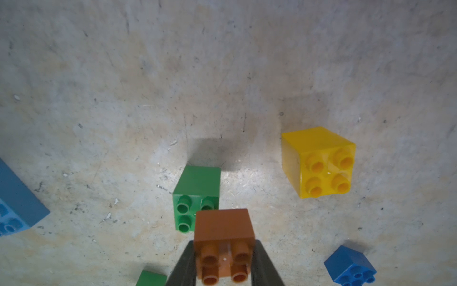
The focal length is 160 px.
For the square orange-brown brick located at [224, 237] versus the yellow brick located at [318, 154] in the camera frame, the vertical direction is down.
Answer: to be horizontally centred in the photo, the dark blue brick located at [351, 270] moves left.
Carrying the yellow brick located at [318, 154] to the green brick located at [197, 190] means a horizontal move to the left in the frame.
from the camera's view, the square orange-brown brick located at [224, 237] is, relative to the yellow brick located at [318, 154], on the left.
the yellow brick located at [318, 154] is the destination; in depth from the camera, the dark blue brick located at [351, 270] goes closer
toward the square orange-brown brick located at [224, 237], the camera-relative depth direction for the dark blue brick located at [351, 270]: closer
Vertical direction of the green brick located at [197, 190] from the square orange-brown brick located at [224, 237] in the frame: up
